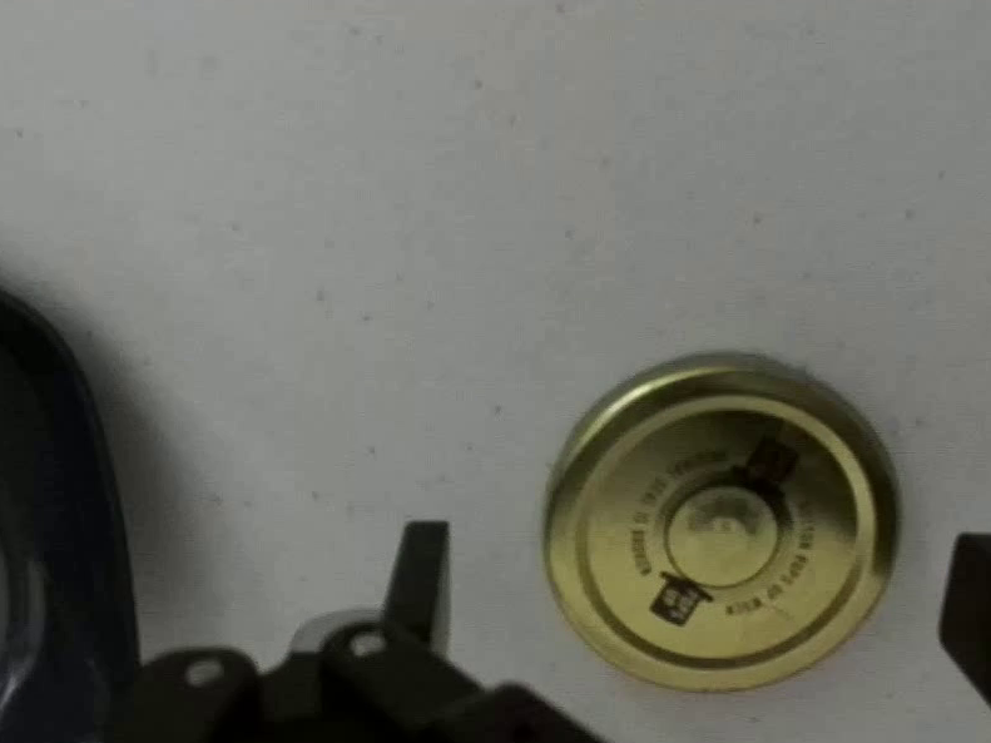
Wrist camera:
camera to the gold metal lid distance pls
Tell me briefly. The camera is 16.6 cm from the gold metal lid.
would the gold metal lid be more than 3 cm across
Answer yes or no. yes
